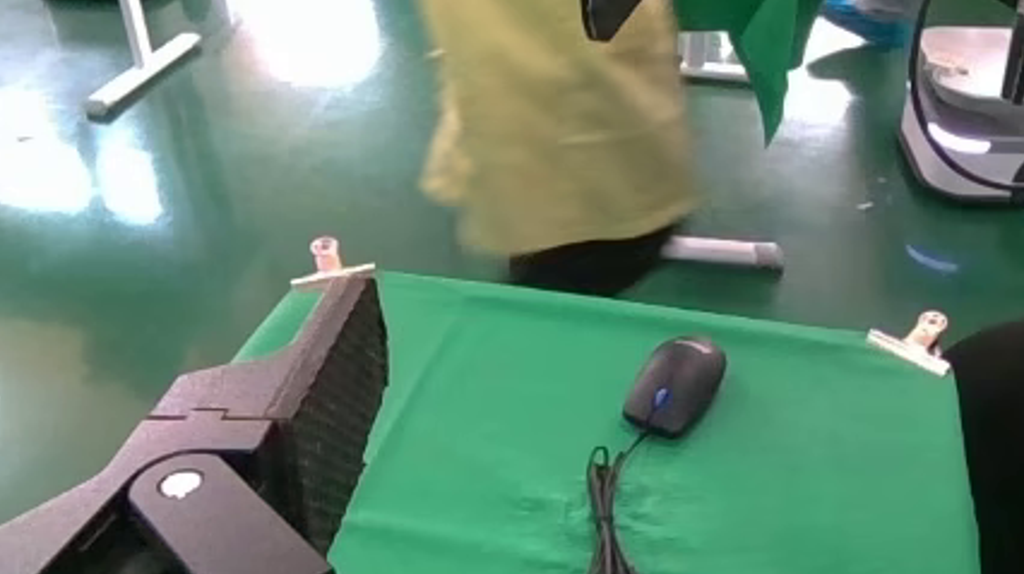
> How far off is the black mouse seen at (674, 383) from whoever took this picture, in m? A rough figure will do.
0.79 metres
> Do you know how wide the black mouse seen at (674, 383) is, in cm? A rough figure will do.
6 centimetres
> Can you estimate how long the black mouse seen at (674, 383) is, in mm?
88 millimetres
